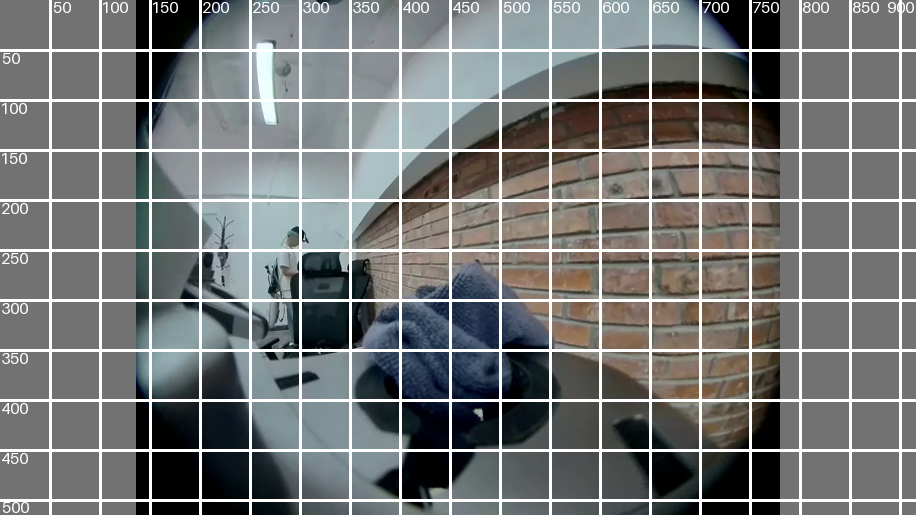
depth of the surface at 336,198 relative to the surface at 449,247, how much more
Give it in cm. 163.7 cm
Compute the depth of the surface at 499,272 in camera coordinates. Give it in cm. 39.8 cm
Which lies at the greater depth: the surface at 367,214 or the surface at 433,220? the surface at 367,214
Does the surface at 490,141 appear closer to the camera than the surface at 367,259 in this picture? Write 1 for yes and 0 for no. 1
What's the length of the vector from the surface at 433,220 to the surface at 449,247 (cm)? 16.0 cm
